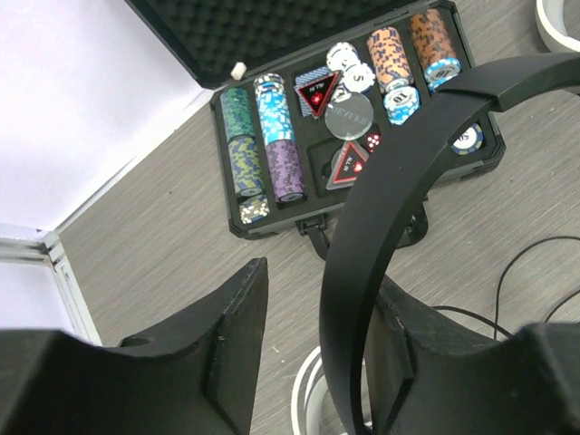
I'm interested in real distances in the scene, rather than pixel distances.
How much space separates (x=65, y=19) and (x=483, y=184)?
1.669ft

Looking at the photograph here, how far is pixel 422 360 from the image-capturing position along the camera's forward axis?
0.065 metres

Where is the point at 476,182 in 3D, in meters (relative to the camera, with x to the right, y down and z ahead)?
(0.220, -0.041, 0.446)

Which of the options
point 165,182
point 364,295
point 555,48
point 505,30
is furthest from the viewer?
point 165,182

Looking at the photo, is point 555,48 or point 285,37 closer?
point 555,48

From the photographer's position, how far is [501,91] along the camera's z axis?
0.087m

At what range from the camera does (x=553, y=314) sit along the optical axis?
0.394 m

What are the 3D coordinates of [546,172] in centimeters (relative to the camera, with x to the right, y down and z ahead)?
(28.8, -5.1, 41.8)

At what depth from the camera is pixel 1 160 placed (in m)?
0.553

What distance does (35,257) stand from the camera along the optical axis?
71.7cm

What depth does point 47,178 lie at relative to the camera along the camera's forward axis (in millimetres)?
618

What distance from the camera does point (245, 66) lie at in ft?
1.718

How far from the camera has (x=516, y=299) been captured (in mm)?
409

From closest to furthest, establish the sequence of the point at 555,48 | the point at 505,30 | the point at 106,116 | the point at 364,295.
the point at 364,295 → the point at 555,48 → the point at 505,30 → the point at 106,116

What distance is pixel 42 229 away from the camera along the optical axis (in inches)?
27.64

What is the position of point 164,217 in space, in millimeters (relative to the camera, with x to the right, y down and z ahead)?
(-189, 1, 610)

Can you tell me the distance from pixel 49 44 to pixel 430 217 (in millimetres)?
484

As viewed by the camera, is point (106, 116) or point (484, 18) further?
point (106, 116)

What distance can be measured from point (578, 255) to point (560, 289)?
1.64 inches

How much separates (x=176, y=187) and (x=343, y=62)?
31.0 cm

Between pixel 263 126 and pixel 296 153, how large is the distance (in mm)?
57

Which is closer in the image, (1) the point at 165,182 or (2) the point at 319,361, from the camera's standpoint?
(2) the point at 319,361

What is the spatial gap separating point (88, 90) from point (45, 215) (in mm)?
257
